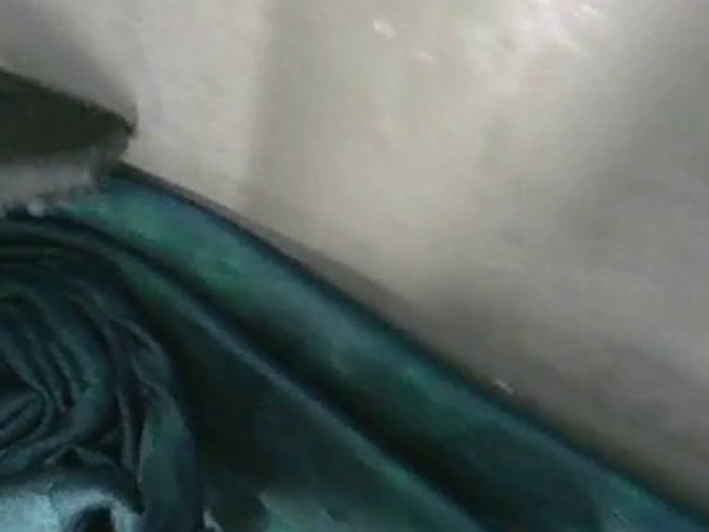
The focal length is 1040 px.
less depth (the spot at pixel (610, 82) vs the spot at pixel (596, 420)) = the spot at pixel (610, 82)
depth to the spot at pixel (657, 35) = 9 cm
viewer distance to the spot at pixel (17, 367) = 13 cm
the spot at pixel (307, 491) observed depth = 14 cm
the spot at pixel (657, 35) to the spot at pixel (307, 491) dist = 7 cm
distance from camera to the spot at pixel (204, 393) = 14 cm
